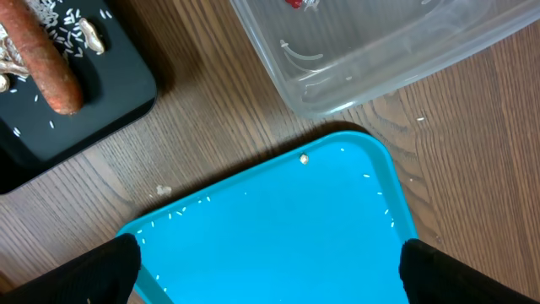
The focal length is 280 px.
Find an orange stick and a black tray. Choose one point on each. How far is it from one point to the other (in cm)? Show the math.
Orange stick: at (51, 62), depth ≈ 21.4 cm
Black tray: at (100, 100), depth ≈ 24.6 cm
Offset across the image ≈ 3.1 cm
Depth offset = 24.6 - 21.4 = 3.2 cm
Straight-line distance = √(offset across the image² + depth offset²) = √(3.1² + 3.2²) = 4.5 cm
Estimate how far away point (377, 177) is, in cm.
27.8
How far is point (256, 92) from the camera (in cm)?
25.1
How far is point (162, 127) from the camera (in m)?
0.258
